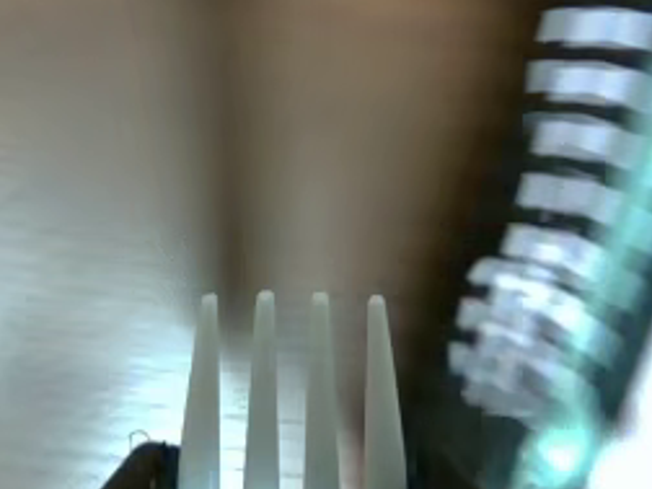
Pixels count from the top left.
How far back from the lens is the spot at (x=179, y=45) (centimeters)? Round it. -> 22
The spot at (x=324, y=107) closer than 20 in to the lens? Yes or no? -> Yes
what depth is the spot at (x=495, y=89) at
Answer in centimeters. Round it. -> 24
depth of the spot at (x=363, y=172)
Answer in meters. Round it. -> 0.24
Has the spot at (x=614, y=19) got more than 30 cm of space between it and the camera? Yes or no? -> No
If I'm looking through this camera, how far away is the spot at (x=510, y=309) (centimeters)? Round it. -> 26
